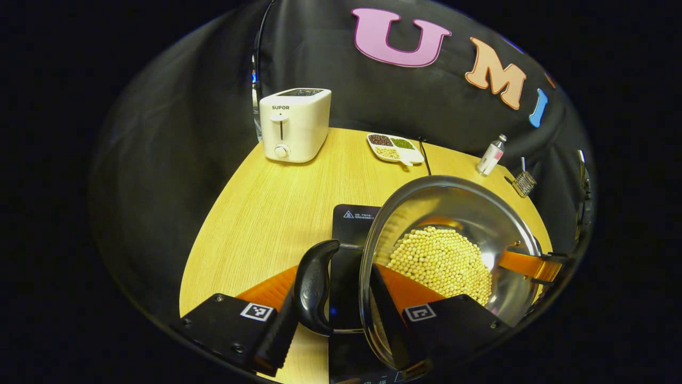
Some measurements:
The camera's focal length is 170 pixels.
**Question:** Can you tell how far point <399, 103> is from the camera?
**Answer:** The depth is 0.479 metres.

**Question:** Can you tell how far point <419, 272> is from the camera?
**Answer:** The depth is 0.169 metres.

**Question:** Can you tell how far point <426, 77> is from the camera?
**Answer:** The depth is 0.373 metres.

